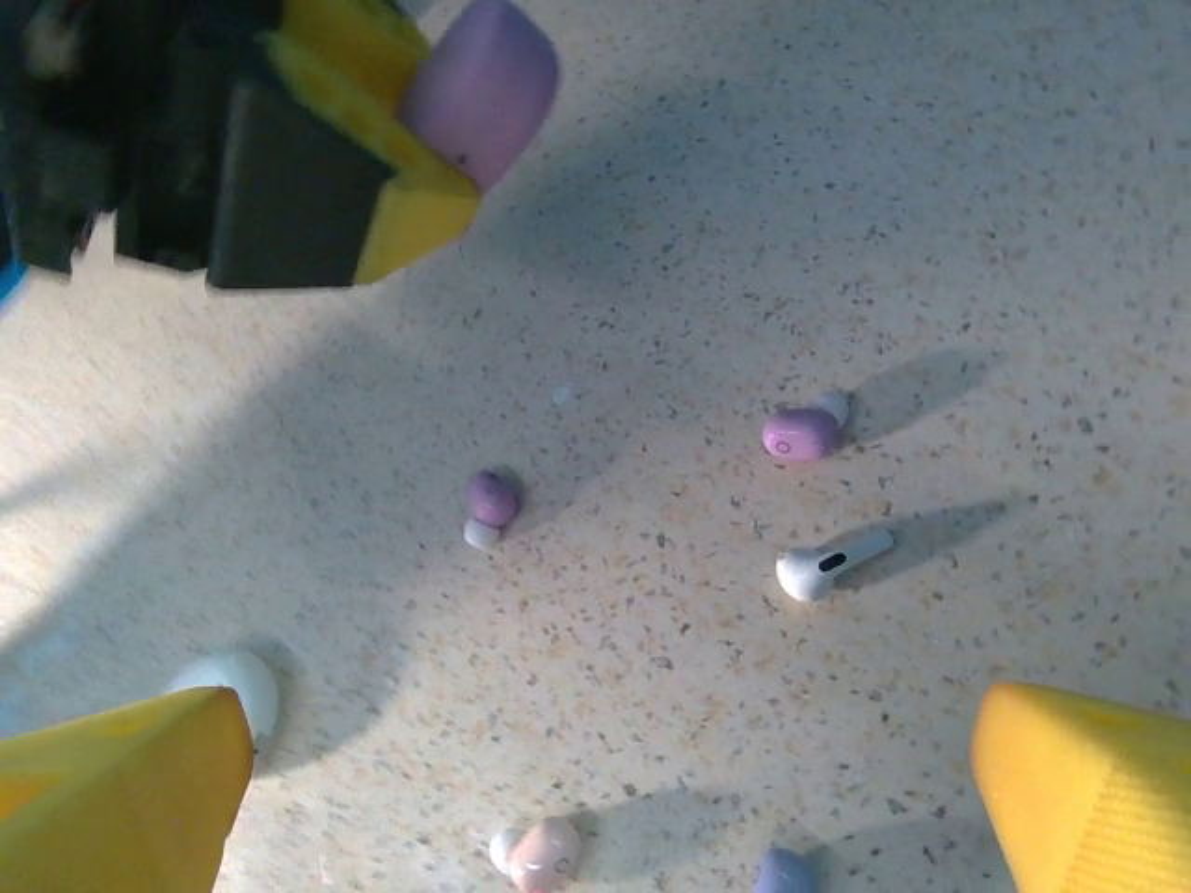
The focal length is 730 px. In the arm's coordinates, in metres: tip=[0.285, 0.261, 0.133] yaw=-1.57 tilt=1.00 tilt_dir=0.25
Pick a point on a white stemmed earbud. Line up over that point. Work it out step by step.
White stemmed earbud: pixel (808, 572)
Spot straight below the gripper: (772, 784)
Error right in the picture ≈ 0.018 m
Error up in the picture ≈ 0.052 m
Picture right, in the arm's axes = (cos(yaw), sin(yaw)) = (cos(-1.57), sin(-1.57)) = (0.001, -1.000)
Picture up, in the arm's axes = (-sin(yaw), cos(yaw)) = (1.000, 0.001)
Move = error right × picture right + error up × picture up = 0.018 × (0.001, -1.000) + 0.052 × (1.000, 0.001) = (0.052, -0.018) m
New position = tip + move = (0.285, 0.261) + (0.052, -0.018) = (0.337, 0.243) m
Distance to move = √(0.052² + (-0.018)²) = 0.055 m
Already lined up (within 0.02 m)? 0.055 ≥ 0.02, so no
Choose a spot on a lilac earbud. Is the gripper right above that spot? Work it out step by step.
Lilac earbud: pixel (795, 436)
Spot straight below the gripper: (772, 784)
Error right in the picture ≈ 0.019 m
Error up in the picture ≈ 0.093 m
Picture right, in the arm's axes = (cos(yaw), sin(yaw)) = (cos(-1.57), sin(-1.57)) = (0.001, -1.000)
Picture up, in the arm's axes = (-sin(yaw), cos(yaw)) = (1.000, 0.001)
Move = error right × picture right + error up × picture up = 0.019 × (0.001, -1.000) + 0.093 × (1.000, 0.001) = (0.093, -0.019) m
New position = tip + move = (0.285, 0.261) + (0.093, -0.019) = (0.378, 0.242) m
Distance to move = √(0.093² + (-0.019)²) = 0.095 m
Lined up (within 0.02 m)? 0.095 ≥ 0.02, so no
